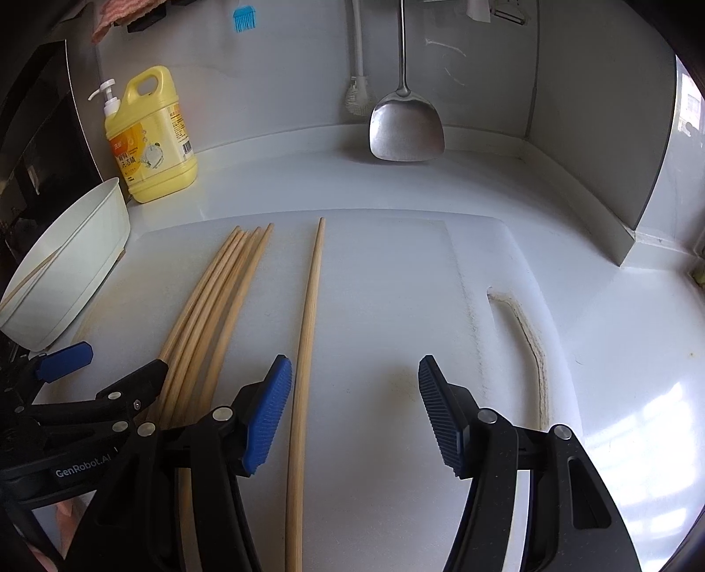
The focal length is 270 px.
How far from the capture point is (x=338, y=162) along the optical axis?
324mm

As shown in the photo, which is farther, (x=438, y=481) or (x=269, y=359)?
(x=269, y=359)

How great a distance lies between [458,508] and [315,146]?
43.8cm

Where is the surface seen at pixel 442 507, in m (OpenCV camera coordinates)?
(0.037, 0.086, 0.084)

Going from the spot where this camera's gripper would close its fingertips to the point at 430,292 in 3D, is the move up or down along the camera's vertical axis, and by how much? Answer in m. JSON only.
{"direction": "up", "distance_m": 0.041}

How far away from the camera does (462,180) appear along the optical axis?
27.8cm

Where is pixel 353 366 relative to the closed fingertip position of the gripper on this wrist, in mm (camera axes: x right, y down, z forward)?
(-2, -4, 1)

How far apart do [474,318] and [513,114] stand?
39.3cm

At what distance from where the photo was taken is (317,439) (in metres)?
0.11

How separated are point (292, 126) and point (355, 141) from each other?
3.98 inches

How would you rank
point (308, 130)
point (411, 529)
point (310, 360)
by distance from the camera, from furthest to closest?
point (308, 130)
point (310, 360)
point (411, 529)

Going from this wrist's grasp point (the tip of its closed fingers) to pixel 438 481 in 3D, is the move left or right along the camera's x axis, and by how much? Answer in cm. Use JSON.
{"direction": "right", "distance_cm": 3.4}

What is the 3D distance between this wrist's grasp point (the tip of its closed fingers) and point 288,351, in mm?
38

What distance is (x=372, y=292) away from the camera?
160 millimetres

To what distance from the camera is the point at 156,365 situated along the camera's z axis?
11.4cm

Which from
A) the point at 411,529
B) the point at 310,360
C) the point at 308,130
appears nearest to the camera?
the point at 411,529

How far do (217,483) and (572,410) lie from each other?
0.16 metres

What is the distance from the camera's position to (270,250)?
0.19m

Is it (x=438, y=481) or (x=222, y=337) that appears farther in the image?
(x=222, y=337)

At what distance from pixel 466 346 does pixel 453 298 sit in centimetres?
3.3

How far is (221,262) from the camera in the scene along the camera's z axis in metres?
0.18

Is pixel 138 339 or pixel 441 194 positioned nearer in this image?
pixel 138 339

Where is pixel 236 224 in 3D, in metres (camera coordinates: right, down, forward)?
(-0.107, -0.069, 0.223)

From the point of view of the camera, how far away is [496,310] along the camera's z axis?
5.88 inches

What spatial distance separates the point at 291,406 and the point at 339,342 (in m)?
0.04

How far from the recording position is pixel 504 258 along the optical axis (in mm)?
177

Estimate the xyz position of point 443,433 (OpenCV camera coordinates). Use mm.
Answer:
(29, 43, 77)
